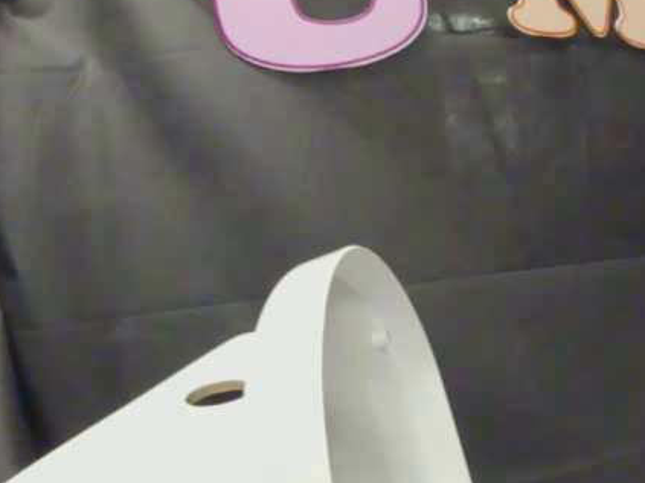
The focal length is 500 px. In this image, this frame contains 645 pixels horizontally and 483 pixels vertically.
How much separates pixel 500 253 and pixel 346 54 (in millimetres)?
358

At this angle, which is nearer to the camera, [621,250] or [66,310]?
[66,310]

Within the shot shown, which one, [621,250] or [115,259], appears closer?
[115,259]

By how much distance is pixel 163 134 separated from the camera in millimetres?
596

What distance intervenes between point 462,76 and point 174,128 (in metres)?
0.373

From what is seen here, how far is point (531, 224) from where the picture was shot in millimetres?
640

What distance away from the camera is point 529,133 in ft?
2.056

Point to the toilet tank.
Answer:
(130, 451)

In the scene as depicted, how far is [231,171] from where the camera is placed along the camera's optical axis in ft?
1.984

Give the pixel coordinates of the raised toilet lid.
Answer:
(354, 399)

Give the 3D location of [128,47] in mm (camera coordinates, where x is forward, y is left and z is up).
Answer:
(589, 252, 308)

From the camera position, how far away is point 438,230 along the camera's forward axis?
0.631 meters

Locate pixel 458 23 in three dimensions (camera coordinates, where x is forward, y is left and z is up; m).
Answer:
(0.591, -0.174, 0.340)

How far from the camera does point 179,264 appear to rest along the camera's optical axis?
1.961ft

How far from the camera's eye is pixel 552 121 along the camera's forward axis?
62.5 centimetres

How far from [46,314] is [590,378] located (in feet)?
2.571

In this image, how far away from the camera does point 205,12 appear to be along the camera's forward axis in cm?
59.4

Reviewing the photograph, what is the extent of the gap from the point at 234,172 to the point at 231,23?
0.235 metres
